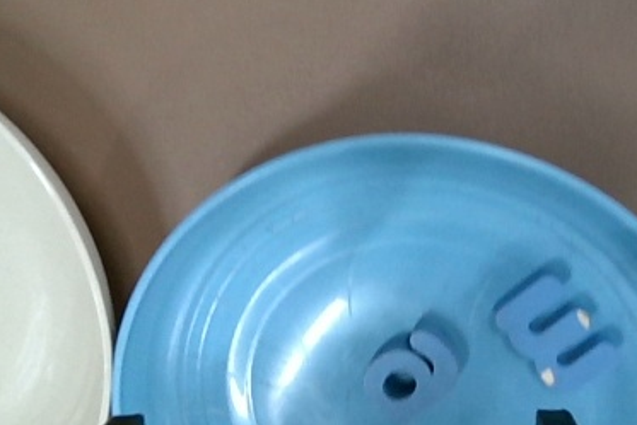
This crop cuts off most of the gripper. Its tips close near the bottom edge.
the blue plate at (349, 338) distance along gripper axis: 62 mm
